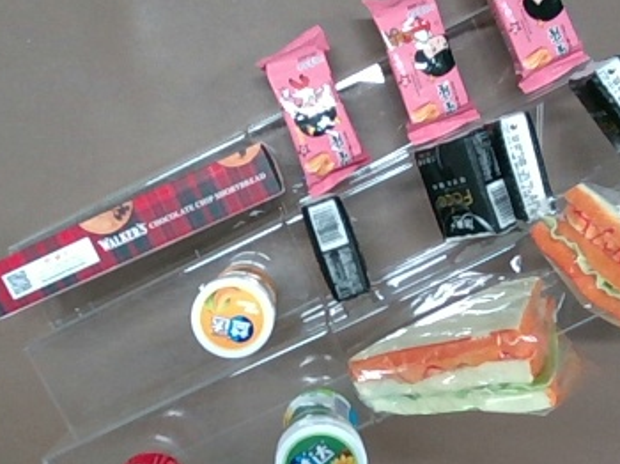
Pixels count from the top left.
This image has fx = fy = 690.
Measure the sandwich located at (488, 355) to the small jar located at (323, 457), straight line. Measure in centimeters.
11.4 centimeters
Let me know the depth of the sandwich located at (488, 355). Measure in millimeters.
393 millimeters
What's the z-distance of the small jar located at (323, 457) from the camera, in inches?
15.9 inches
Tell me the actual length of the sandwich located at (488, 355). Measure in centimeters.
12.6 centimeters
